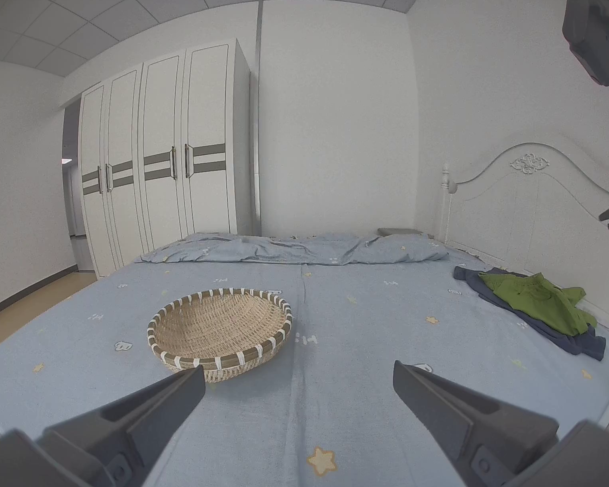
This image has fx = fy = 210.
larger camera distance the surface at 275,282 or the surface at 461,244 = surface at 461,244
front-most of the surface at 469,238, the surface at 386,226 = surface at 469,238
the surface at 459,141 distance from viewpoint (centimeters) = 120
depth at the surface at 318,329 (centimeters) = 43
